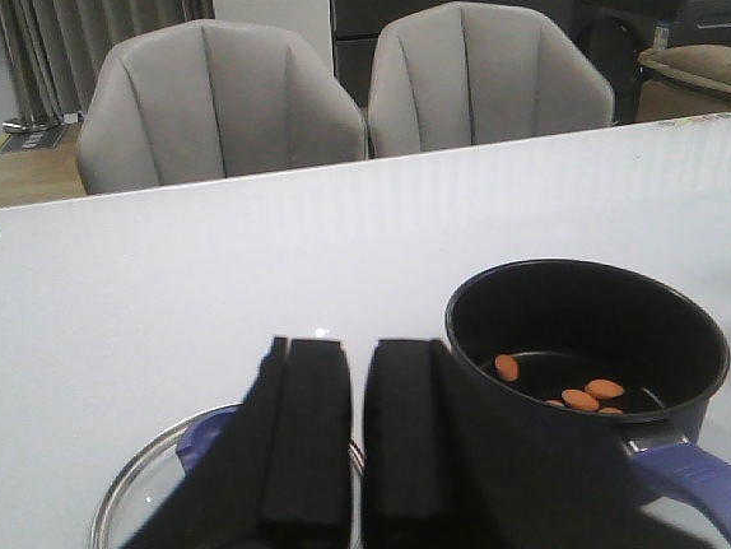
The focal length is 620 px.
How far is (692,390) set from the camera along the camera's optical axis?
1.336ft

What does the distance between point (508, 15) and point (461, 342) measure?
982mm

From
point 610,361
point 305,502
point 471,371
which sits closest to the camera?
point 305,502

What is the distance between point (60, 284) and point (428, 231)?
0.41 metres

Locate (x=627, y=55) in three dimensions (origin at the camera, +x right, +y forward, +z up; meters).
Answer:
(0.866, 2.050, 0.725)

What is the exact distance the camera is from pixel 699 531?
1.241 feet

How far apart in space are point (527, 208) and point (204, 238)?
395 mm

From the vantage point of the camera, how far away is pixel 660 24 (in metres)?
1.92

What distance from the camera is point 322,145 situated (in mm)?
1132

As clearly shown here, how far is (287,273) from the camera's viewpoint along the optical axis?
659mm

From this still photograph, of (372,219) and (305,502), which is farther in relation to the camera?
(372,219)

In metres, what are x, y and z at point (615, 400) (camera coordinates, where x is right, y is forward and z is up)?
(0.180, 0.460, -0.090)

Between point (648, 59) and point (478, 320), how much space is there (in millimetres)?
1713

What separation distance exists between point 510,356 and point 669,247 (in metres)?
0.28

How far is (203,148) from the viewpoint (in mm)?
1150

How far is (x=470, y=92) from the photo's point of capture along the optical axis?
4.126ft

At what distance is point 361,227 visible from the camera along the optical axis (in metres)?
0.75

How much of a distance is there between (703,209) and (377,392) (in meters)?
0.77

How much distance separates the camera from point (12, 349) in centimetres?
56.4

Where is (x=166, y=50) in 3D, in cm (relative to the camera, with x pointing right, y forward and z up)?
(-35.5, 109.2, 39.9)

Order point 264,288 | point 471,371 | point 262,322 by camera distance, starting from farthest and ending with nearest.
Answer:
1. point 264,288
2. point 262,322
3. point 471,371

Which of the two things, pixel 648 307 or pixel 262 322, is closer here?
pixel 648 307
